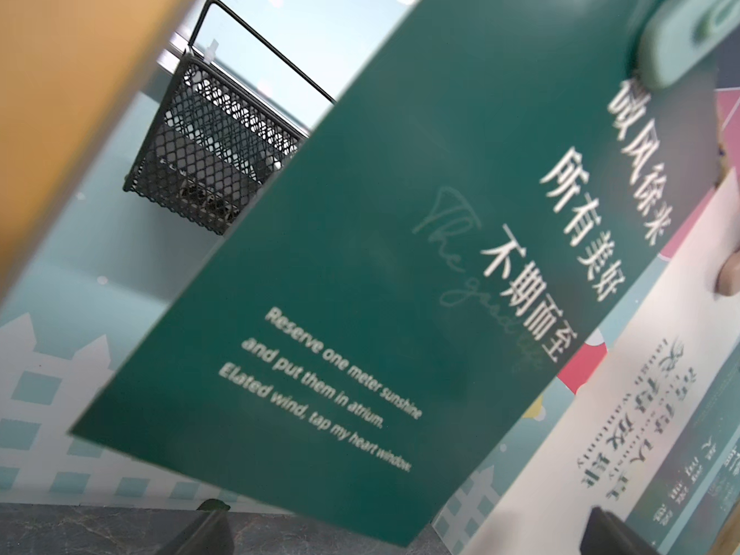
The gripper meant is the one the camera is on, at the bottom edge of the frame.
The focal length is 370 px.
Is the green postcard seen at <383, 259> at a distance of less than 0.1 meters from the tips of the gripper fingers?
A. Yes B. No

A

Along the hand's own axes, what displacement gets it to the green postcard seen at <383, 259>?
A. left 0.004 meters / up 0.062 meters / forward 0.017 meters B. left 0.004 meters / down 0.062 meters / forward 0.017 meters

A

